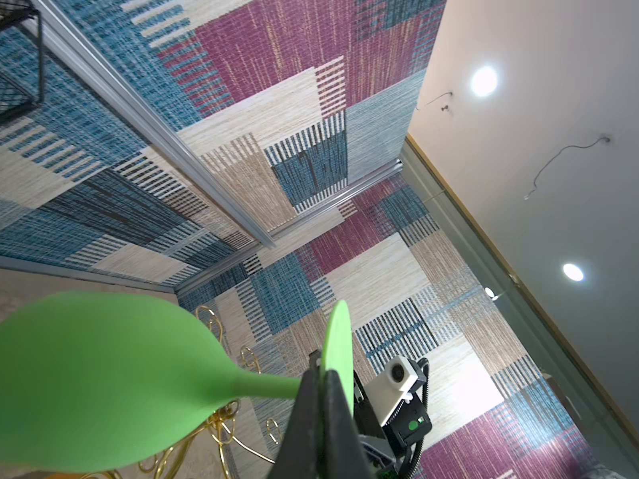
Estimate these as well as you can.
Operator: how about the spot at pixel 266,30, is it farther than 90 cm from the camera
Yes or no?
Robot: No
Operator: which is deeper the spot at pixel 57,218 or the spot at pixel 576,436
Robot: The spot at pixel 576,436
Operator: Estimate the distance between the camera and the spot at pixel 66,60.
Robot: 29.5 cm
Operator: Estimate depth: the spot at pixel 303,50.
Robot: 44.9 cm
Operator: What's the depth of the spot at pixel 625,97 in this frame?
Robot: 120.8 cm
